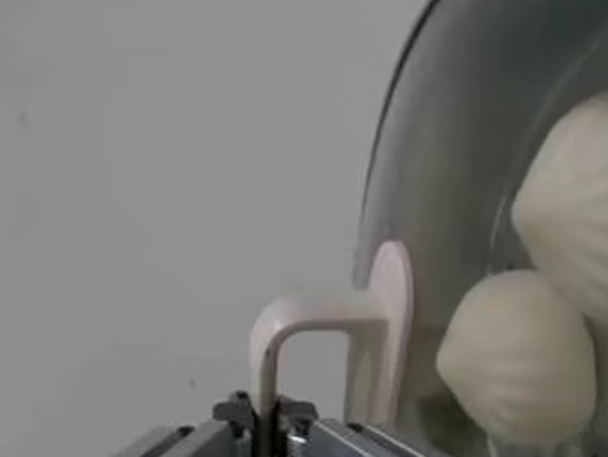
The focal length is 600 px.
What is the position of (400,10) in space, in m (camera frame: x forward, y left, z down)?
(0.511, -0.076, -0.176)

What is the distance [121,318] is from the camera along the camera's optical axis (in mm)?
498

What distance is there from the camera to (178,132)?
49.1 centimetres

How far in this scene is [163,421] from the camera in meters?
0.511

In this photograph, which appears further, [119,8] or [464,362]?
[119,8]

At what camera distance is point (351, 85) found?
50.9 cm

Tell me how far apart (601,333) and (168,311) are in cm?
34.6

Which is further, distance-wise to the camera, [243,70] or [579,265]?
[243,70]

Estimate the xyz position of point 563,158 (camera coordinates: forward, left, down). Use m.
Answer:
(0.221, -0.089, -0.024)

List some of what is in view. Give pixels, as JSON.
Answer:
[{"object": "glass lid", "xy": [499, 145]}]

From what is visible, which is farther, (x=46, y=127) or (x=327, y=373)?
(x=327, y=373)

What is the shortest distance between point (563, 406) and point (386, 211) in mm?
121

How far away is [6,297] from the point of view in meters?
0.483

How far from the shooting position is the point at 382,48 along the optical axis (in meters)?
0.511

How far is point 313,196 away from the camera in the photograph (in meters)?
0.512

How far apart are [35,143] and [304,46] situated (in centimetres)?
23.4

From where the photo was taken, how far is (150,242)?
496 millimetres

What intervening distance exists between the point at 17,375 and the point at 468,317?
1.302ft
